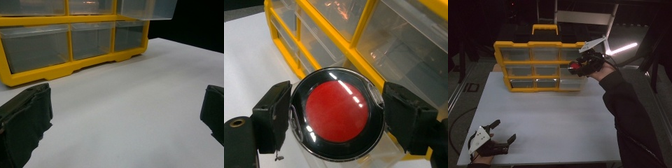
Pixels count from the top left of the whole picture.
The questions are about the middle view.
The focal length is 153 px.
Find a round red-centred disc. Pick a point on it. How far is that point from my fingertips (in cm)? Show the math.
Where the fingertips would meet: at (333, 92), depth: about 11.2 cm
Round red-centred disc: at (336, 112), depth: about 7.9 cm
Forward = object depth - fingertip depth = 7.9 - 11.2 = -3.3 cm
Right of the fingertips: about -0.1 cm
Down from the fingertips: about 0.8 cm
Straight-line distance = sqrt(forward^2 + right^2 + down^2) = sqrt((-3.3)^2 + (-0.1)^2 + 0.8^2) = 3.4 cm
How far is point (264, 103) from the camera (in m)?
0.071
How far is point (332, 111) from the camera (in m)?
0.079
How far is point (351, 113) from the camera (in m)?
0.078
